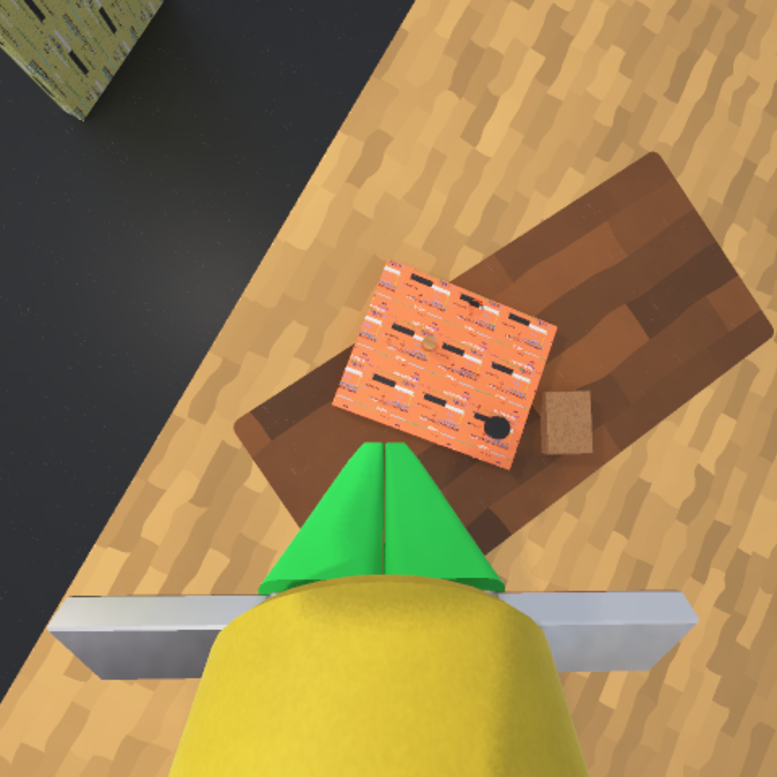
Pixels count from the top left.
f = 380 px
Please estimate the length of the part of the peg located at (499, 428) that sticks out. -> 1.5 centimetres.
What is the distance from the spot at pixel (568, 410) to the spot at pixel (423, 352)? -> 18.6 centimetres.
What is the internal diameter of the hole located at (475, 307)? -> 1.9 centimetres.
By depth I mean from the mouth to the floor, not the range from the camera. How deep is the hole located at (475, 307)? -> 0.6 centimetres.
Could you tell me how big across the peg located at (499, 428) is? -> 2.6 centimetres.
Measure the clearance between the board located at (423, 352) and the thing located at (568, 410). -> 1.0 centimetres.
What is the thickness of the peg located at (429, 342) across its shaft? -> 1.6 centimetres.
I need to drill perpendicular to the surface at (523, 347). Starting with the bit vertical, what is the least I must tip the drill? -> 0°.
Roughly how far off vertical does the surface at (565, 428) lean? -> 90°.
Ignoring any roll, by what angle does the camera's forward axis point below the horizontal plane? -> 85°.
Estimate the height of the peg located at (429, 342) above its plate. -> 1.7 centimetres.
